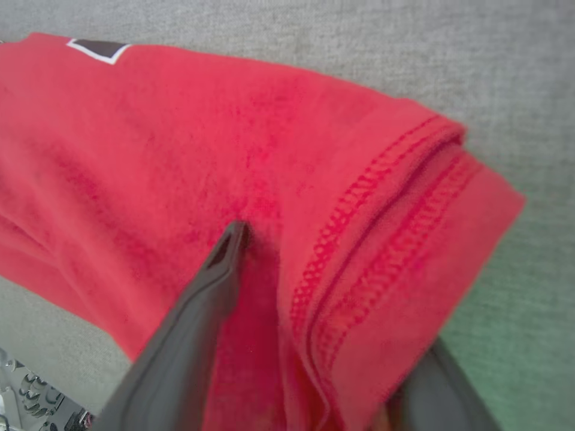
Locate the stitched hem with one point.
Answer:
[393,243]

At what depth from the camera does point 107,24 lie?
14.0 cm

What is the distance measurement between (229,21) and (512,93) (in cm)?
10.1

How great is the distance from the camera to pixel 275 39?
10.3 cm

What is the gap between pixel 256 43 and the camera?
0.107m

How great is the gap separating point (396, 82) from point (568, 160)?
0.050 metres

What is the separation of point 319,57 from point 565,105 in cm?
7.1

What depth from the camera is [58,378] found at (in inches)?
7.33

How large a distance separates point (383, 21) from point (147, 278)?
12.3 centimetres

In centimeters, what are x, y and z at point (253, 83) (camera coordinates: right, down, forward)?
(-1.2, -4.6, 10.0)

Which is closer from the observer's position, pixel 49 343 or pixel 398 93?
pixel 398 93

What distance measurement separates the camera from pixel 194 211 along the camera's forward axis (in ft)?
0.377

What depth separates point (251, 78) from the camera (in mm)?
101

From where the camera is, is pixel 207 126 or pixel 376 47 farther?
pixel 207 126

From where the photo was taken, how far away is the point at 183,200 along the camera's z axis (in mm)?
116

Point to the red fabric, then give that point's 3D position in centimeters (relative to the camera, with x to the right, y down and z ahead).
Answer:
[150,148], at (-5.6, -2.7, 11.8)

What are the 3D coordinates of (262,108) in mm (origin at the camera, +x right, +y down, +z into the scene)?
(-9, -37, 100)

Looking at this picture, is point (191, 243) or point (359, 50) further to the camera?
point (191, 243)

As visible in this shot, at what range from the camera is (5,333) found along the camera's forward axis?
0.210 meters
